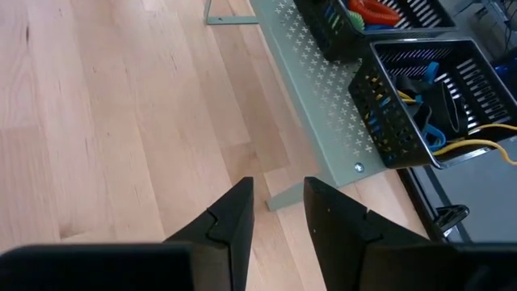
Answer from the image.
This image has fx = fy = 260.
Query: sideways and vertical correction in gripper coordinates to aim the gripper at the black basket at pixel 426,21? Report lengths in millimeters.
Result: 177 millimeters right, 82 millimeters up.
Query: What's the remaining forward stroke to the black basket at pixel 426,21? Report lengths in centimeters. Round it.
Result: 22 centimeters.
